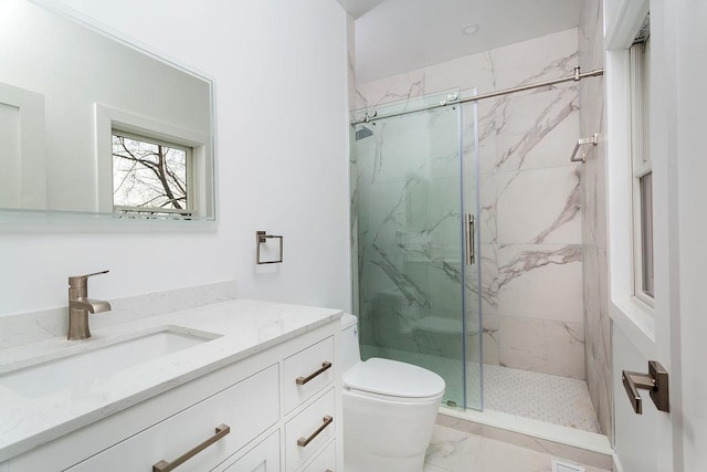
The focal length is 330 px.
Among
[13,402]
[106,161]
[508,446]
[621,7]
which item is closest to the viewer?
[13,402]

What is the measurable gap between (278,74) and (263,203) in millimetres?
670

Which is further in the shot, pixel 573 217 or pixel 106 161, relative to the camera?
pixel 573 217

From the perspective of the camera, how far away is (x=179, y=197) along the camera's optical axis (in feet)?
3.93

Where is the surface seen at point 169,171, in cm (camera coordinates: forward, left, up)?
(117, 65, 23)

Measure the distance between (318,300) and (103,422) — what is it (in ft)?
4.78

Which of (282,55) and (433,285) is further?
(433,285)

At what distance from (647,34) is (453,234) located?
120cm

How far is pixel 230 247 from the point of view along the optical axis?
54.5 inches

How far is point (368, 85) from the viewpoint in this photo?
10.9 ft

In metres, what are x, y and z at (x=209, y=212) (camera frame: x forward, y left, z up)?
(1.28, 0.56, 0.09)

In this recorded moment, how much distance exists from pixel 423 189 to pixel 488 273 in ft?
3.69

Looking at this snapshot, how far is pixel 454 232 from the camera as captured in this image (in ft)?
6.64

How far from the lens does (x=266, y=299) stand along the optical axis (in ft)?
5.15

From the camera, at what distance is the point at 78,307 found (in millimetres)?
854

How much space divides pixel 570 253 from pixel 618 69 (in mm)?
1449

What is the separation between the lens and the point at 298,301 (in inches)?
70.5

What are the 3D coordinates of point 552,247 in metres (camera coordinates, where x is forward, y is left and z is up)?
(2.56, -1.55, -0.09)

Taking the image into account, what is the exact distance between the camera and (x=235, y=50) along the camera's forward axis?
1.43 metres

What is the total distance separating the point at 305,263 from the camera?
185 centimetres

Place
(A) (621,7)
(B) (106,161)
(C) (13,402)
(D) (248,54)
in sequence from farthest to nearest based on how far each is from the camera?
(D) (248,54)
(A) (621,7)
(B) (106,161)
(C) (13,402)

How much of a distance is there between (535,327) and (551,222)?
33.2 inches

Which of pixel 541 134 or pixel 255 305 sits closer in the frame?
pixel 255 305
